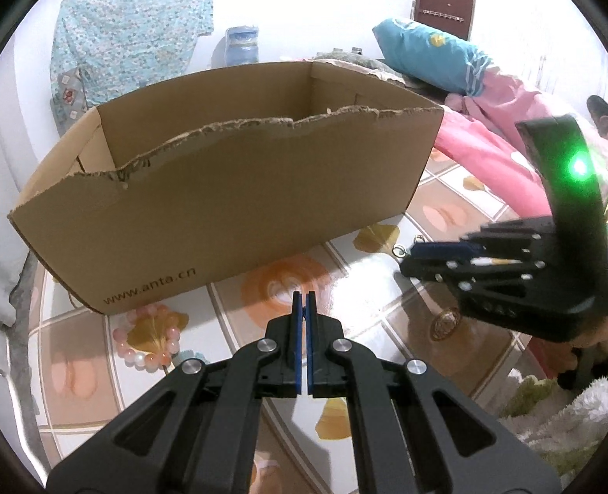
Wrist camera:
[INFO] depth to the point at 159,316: 143 mm
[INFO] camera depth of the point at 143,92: 191 mm
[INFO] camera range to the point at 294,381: 68 mm
